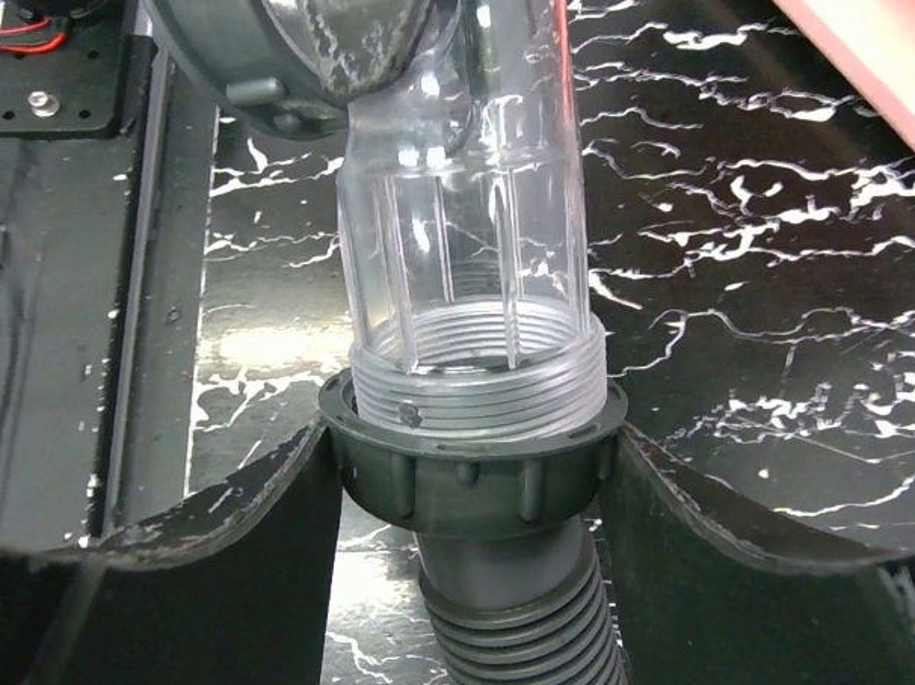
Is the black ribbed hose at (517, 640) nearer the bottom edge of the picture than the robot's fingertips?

yes

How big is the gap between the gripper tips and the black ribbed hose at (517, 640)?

2.0 inches

